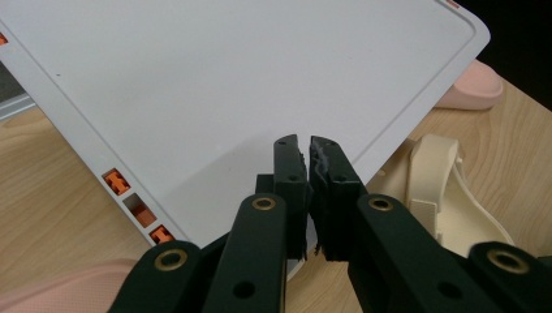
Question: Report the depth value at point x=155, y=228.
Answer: 0.09 metres

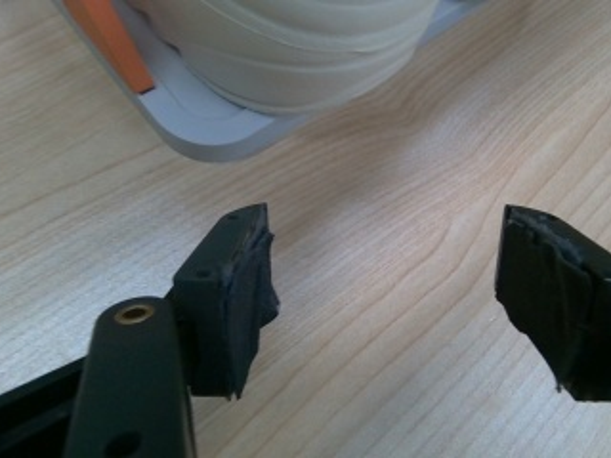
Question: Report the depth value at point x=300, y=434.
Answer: 0.12 metres

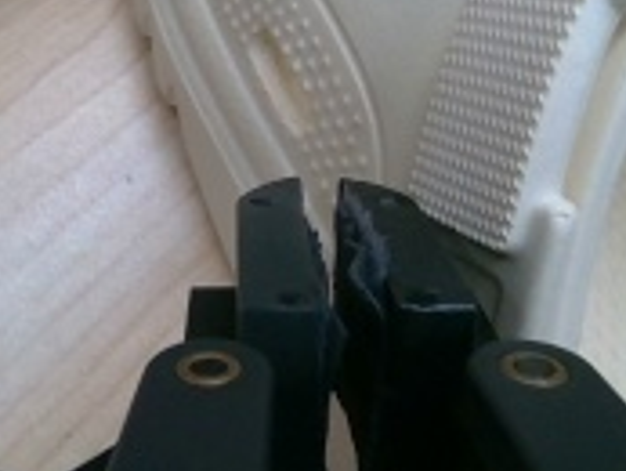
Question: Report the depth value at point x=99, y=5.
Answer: 0.16 metres

